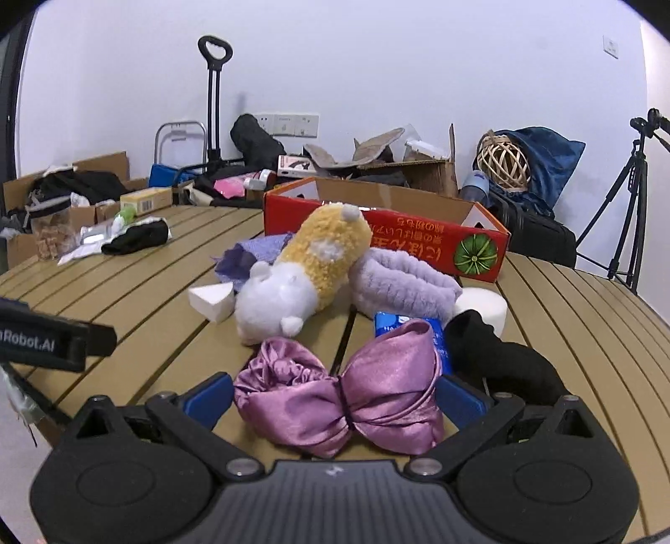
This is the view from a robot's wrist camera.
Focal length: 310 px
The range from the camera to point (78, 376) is 0.173 metres.
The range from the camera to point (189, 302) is 0.282 metres.
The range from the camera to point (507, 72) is 0.766 metres.
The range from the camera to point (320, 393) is 0.143 metres.
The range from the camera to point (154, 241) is 0.402 metres.
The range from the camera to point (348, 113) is 0.980 metres.
